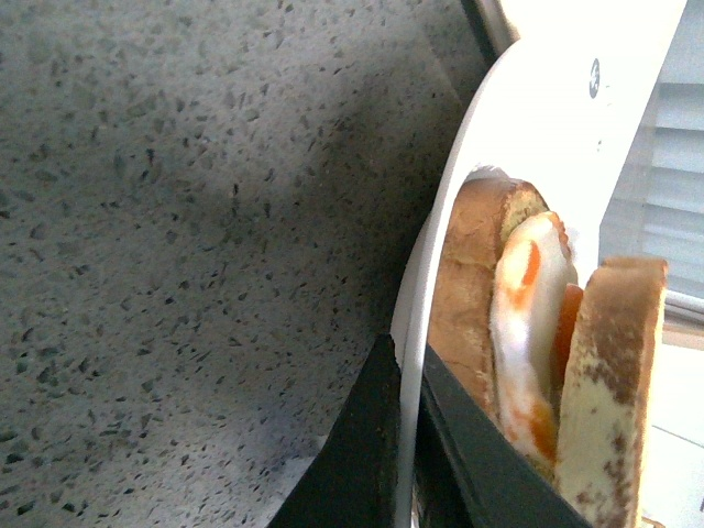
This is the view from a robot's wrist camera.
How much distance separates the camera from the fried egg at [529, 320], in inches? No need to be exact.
approximately 5 in

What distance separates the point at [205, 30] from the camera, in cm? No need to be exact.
approximately 7 cm

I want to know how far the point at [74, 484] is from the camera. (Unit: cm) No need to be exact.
approximately 8 cm

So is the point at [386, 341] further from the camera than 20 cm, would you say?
no

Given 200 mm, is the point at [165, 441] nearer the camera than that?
yes

